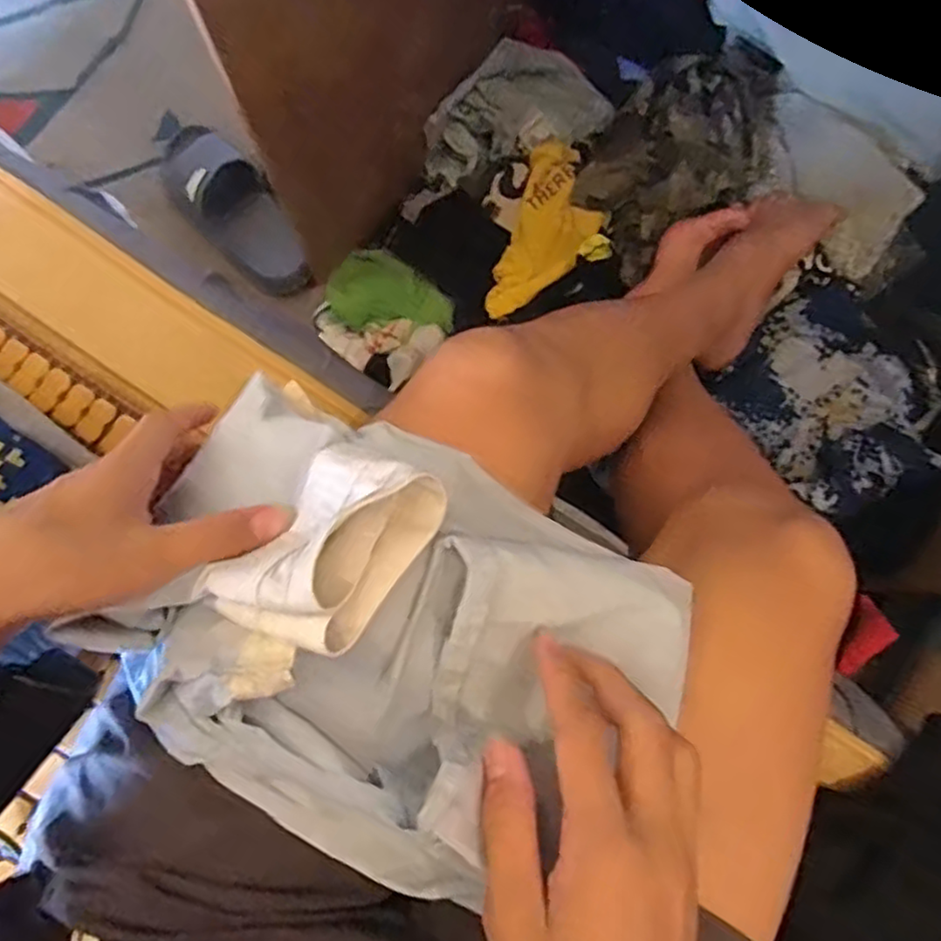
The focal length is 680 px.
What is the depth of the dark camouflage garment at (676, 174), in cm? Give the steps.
Opposite edges: (574, 202), (778, 60)
True size ≈ 29.9 cm
Size in pixels = sqrt((778 - 574)^2 + (202 - 60)^2) = 249 px
Depth = focal length * true size / size in pixels = 680 * 29.9 / 249 = 81.7 cm
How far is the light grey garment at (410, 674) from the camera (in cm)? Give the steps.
Opposite edges: (216, 423), (678, 717)
True size ≈ 26.1 cm
Size in pixels = sqrt((678 - 216)^2 + (717 - 423)^2) = 548 px
Depth = focal length * true size / size in pixels = 680 * 26.1 / 548 = 32.4 cm
